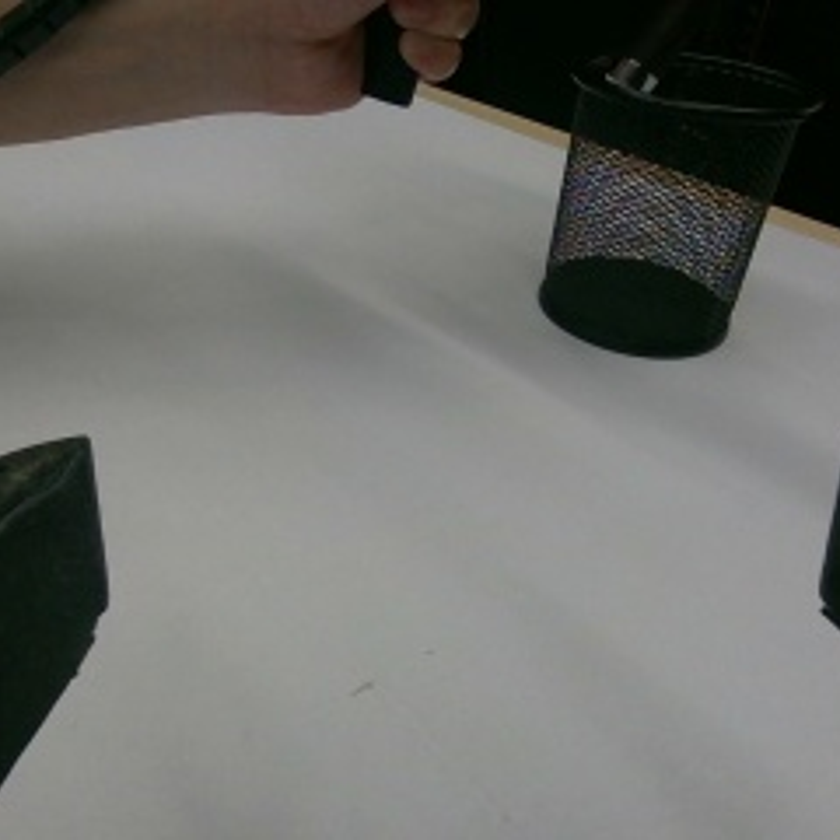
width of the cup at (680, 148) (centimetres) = 7.5
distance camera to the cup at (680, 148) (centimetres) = 26.0
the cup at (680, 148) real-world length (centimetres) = 11.9
